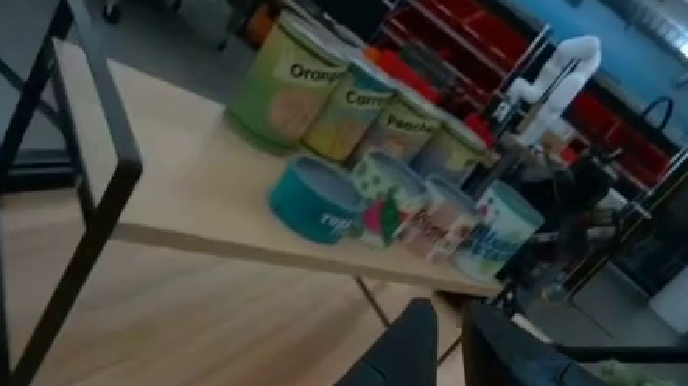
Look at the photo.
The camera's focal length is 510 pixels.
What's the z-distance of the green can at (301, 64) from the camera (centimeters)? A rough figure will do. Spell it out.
thirty-nine centimetres
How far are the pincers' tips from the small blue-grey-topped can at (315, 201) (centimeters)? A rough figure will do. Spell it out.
twenty-five centimetres
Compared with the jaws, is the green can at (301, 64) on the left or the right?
left
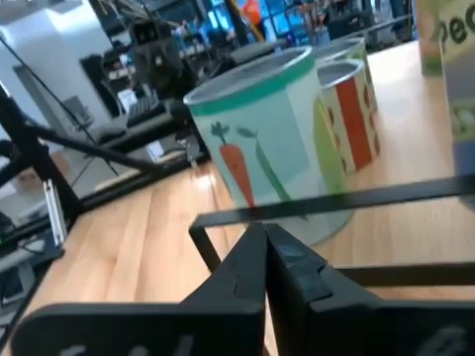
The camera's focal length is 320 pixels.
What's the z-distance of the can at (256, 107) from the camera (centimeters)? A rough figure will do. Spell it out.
thirteen centimetres
